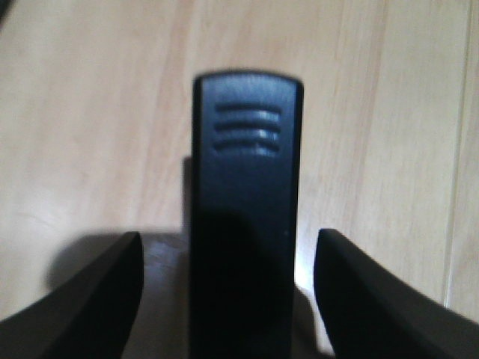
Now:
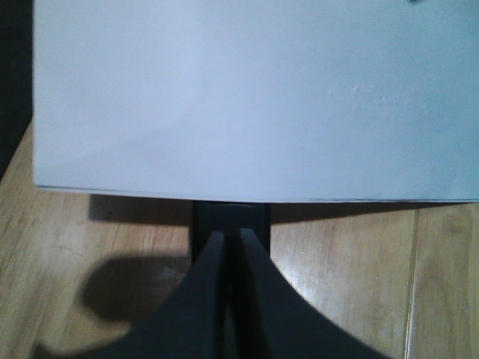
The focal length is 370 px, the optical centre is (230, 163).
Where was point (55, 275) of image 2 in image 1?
[15, 249]
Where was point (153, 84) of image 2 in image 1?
out of view
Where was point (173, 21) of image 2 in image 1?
out of view
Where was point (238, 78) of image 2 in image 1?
out of view
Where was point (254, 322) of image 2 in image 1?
on the gripper
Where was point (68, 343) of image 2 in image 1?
hidden
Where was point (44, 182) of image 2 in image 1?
out of view
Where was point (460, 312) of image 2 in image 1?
out of view
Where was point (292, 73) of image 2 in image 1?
out of view
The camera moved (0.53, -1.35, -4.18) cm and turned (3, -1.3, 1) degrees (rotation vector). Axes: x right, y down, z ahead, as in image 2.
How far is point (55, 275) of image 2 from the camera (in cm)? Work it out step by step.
Same point in image 1: (15, 249)
Lens distortion: small
With the camera's turn undone = (15, 249) rotated by (-3, 1.3, -1) degrees = (25, 272)
Shift in x = 25 - 55 = -30 px
Pixels from centre = 25 - 230 = -205 px
Depth = (focal length · move right - pixels from centre · move ahead) / shift = (370 · 0.53 - (-205) · (-4.18)) / (-30) = (196.1 - 856.9) / (-30) = -660.8 / (-30) = 22.0 cm
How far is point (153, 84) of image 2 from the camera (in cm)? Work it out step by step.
Same point in image 1: out of view, so can't triangulate
Estimated depth ≈ 15.8 cm
